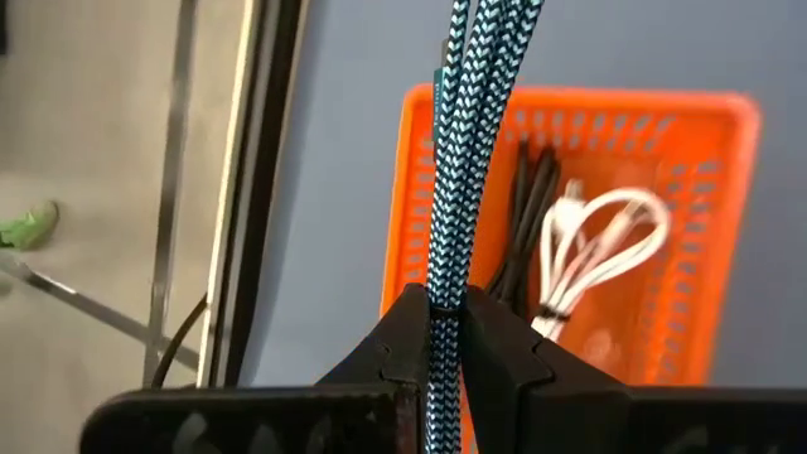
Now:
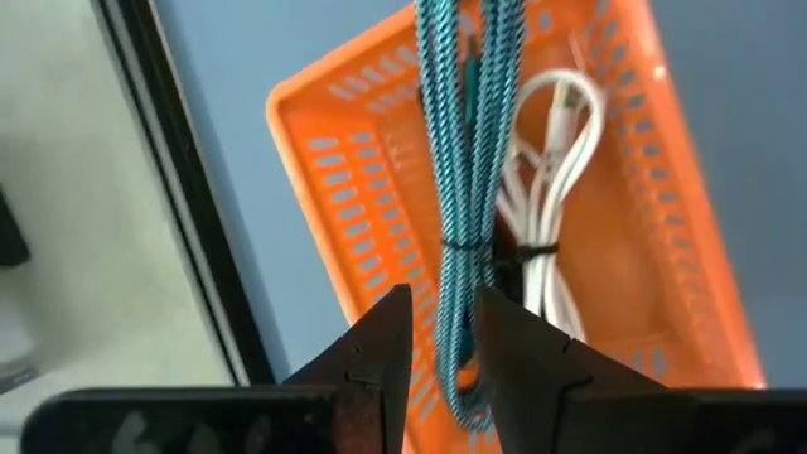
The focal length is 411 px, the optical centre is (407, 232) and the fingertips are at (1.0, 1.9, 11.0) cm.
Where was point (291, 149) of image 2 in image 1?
[408, 141]
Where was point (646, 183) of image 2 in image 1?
[666, 300]
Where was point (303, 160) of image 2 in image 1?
[410, 154]
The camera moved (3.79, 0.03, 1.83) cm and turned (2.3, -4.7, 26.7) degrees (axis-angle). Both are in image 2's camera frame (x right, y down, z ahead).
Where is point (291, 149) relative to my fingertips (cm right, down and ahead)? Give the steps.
Same point in image 1: (408, 141)
Lens distortion: small
With the camera's turn undone = (408, 141) rotated by (-2.3, 4.7, -26.7) degrees = (403, 159)
Disparity in x = 403 - 291 = 112 px
Pixels from centre = 403 - 407 = -4 px
Depth = (focal length × move right - pixels from centre × move ahead) / disparity = (411 × 3.79 - (-4) × 1.83) / 112 = (1557.69 - (-7.32)) / 112 = 1565.01 / 112 = 14.0 cm
Right of the camera = (x - centre x) × depth / focal length = (291 - 407) × 14.0 / 411 = -4.0 cm
Down from the camera = (y - centre y) × depth / focal length = (149 - 232) × 14.0 / 411 = -2.8 cm
Offset = (right, down, depth) - fingertips = (-4.0, -2.8, 14.0) - (1.0, 1.9, 11.0) = (-5.0, -4.7, 3.0) cm
Is that point where the fingertips would close? no
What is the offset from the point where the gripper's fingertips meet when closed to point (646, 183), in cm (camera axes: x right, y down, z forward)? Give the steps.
Same point in image 1: (666, 300)
Lens distortion: small
With the camera's turn undone = (666, 300) rotated by (-2.3, 4.7, -26.7) degrees = (722, 181)
Disparity in x = 722 - 646 = 76 px
Pixels from centre = 722 - 407 = 315 px
Depth = (focal length × move right - pixels from centre × move ahead) / disparity = (411 × 3.79 - 315 × 1.83) / 76 = (1557.69 - 576.45) / 76 = 981.24 / 76 = 12.9 cm
Right of the camera = (x - centre x) × depth / focal length = (646 - 407) × 12.9 / 411 = 7.5 cm
Down from the camera = (y - centre y) × depth / focal length = (183 - 232) × 12.9 / 411 = -1.5 cm
Offset = (right, down, depth) - fingertips = (7.5, -1.5, 12.9) - (1.0, 1.9, 11.0) = (6.5, -3.4, 1.9) cm
Is that point where the fingertips would close? no
